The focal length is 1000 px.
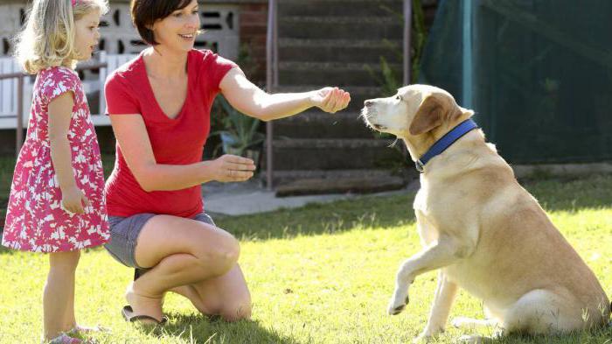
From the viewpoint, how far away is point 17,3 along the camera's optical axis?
36.7ft

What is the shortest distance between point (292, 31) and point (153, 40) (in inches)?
235

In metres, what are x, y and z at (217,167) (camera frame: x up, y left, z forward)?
(0.02, 0.35, 3.90)

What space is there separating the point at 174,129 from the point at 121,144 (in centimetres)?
25

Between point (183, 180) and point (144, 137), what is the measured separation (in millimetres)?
320

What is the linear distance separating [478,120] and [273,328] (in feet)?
14.2

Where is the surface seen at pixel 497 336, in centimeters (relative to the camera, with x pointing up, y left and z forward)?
(-66, -77, 399)

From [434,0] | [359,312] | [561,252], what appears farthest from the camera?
[434,0]

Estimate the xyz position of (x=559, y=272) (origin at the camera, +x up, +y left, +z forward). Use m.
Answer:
(-0.39, -1.00, 3.92)

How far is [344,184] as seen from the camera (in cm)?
890

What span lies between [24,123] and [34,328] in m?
6.35

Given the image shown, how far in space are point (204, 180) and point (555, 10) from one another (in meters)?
5.16

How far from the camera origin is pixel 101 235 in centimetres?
413

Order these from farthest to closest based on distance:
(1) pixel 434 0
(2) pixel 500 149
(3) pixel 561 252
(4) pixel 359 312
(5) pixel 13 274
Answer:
(1) pixel 434 0 > (2) pixel 500 149 > (5) pixel 13 274 > (4) pixel 359 312 > (3) pixel 561 252

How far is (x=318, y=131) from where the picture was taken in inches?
381

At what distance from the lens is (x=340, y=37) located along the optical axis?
10.3 metres

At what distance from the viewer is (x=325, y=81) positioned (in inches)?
391

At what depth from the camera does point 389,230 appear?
6727 millimetres

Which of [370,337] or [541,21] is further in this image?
[541,21]

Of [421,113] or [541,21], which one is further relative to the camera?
[541,21]

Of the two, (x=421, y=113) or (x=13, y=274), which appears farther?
(x=13, y=274)

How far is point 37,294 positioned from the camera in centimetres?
540

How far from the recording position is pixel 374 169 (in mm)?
9445
